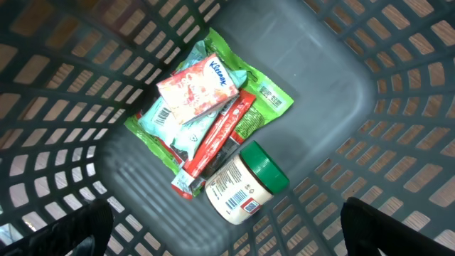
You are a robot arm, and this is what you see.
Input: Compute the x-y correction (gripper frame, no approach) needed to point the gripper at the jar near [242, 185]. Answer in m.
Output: right 0.016; down 0.095
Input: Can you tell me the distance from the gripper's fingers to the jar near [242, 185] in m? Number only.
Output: 0.160
